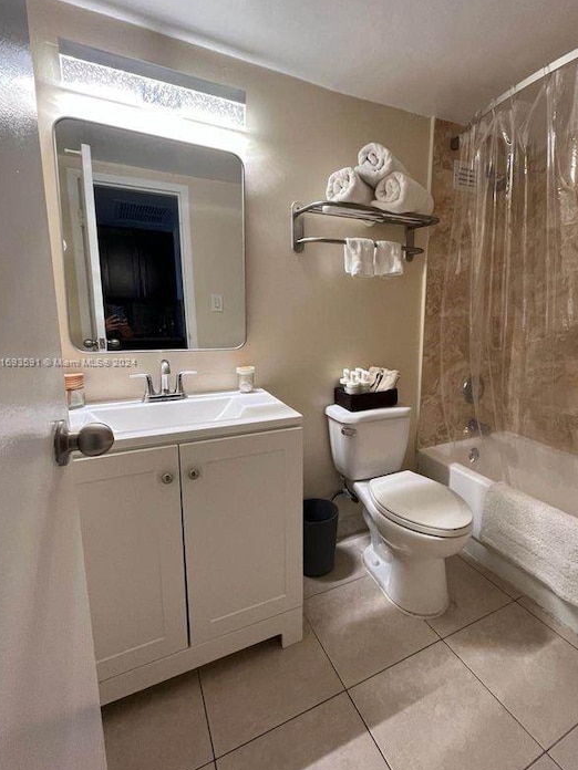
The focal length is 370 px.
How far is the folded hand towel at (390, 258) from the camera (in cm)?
167.6
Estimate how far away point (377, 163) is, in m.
1.57
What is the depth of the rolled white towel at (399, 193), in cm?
157.4
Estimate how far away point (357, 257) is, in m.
1.62
